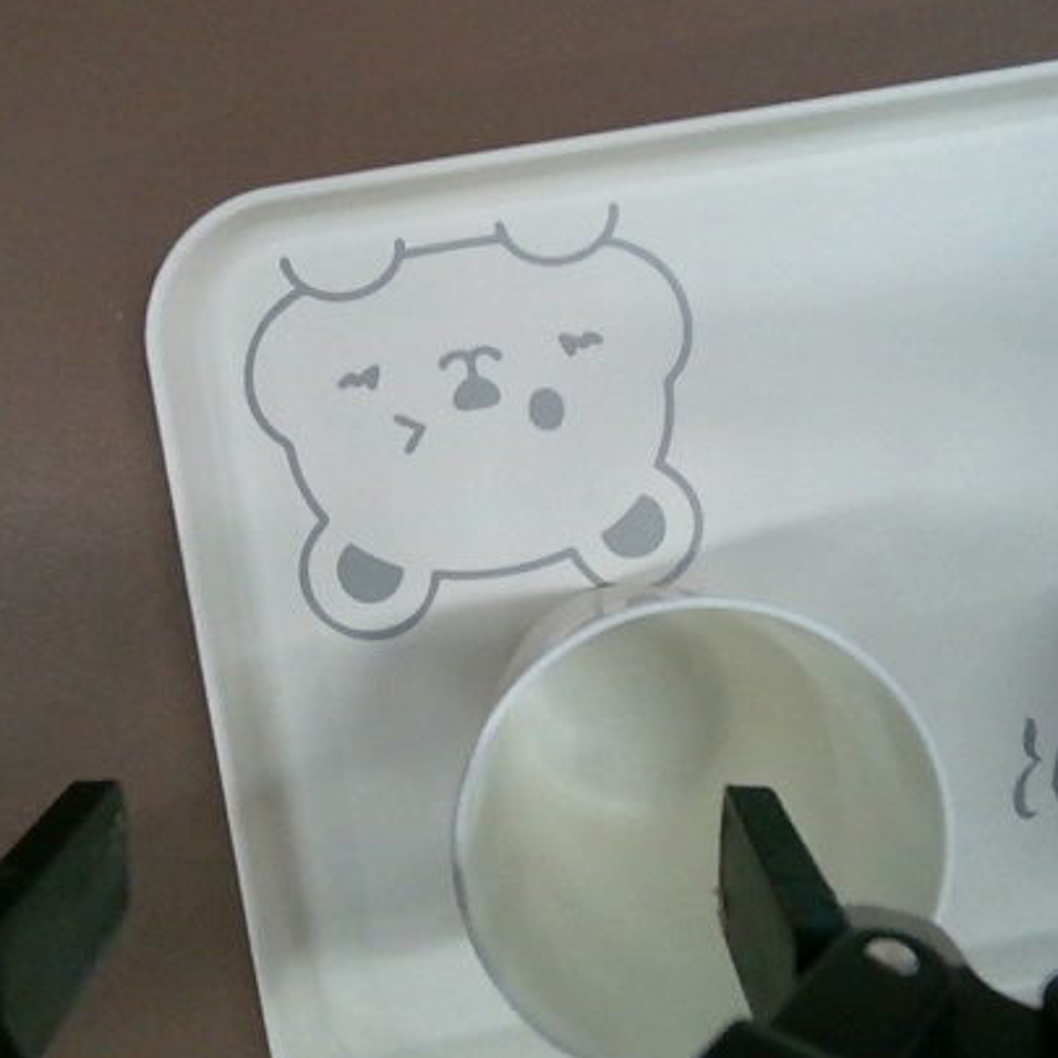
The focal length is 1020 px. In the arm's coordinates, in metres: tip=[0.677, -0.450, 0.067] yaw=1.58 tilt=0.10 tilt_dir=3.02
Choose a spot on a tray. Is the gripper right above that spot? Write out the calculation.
Tray: pixel (899, 267)
Where the gripper would land: (438, 730)
Gap right in the picture ≈ 0.110 m
Gap up in the picture ≈ 0.105 m
Picture right, in the arm's axes = (cos(yaw), sin(yaw)) = (cos(1.58), sin(1.58)) = (-0.009, 1.000)
Picture up, in the arm's axes = (-sin(yaw), cos(yaw)) = (-1.000, -0.009)
Move = gap right × picture right + gap up × picture up = 0.110 × (-0.009, 1.000) + 0.105 × (-1.000, -0.009) = (-0.106, 0.109) m
Goal = tip + move = (0.677, -0.450) + (-0.106, 0.109) = (0.571, -0.341) m
Distance to move = √((-0.106)² + 0.109²) = 0.152 m
Lined up (within 0.02 m)? 0.152 ≥ 0.02, so no
